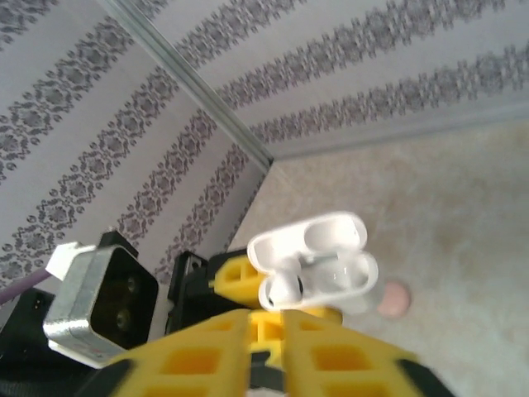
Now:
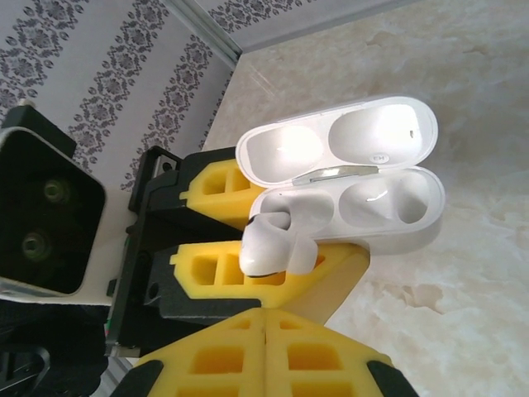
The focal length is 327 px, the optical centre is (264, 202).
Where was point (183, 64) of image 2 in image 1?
[223, 167]
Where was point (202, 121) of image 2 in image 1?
[234, 216]
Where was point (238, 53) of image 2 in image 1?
[270, 160]
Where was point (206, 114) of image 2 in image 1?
[238, 210]
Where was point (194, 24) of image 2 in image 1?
[236, 136]
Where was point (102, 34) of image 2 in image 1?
[162, 141]
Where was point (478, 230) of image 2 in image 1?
[490, 347]
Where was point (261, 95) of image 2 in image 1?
[290, 199]
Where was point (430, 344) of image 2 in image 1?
out of view
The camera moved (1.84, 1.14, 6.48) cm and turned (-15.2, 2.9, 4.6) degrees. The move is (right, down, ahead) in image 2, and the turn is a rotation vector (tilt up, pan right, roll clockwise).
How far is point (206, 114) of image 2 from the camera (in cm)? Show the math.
Same point in image 1: (238, 210)
Lens distortion: small
Without the rotation = (238, 210) rotated by (15.2, -2.9, -4.6) degrees = (217, 124)
Shift in x = 217 - 206 = 11 px
Pixels from centre = 217 - 264 = -47 px
Depth = (focal length × move right - pixels from centre × move ahead) / shift = (327 × 1.84 - (-47) × 6.48) / 11 = (601.68 - (-304.56)) / 11 = 906.24 / 11 = 82.4 cm
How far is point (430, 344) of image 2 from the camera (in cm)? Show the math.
Same point in image 1: out of view, so can't triangulate
Depth ≈ 31.7 cm
